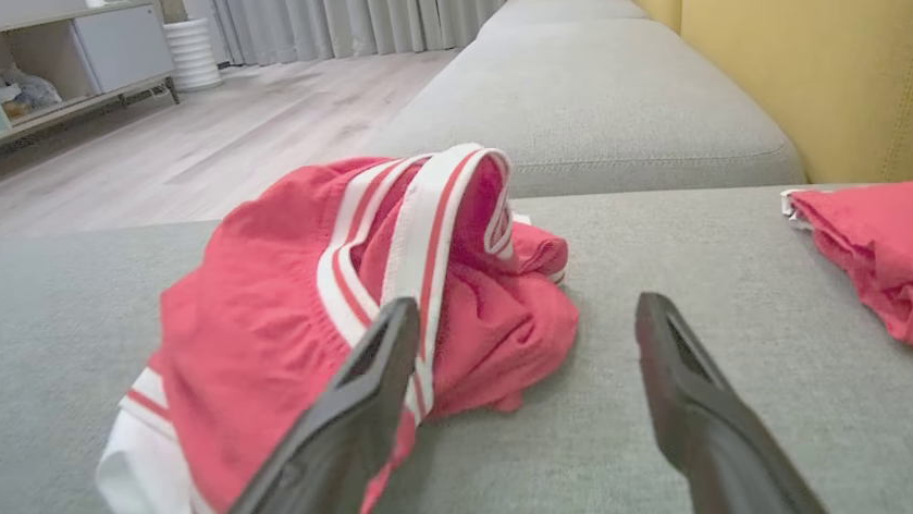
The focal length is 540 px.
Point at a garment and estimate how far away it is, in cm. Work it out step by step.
Pixel: (298, 271)
Edges: (105, 498), (511, 214)
Apparent size = √((511 − 105)² + (498 − 214)²) = 495 px
Real size ≈ 18.1 cm
Distance from the camera = focal length × real size ÷ apparent size = 540 × 18.1 ÷ 495 = 19.7 cm
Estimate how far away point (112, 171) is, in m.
1.876
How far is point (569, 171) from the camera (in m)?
0.617
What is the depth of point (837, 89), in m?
0.587
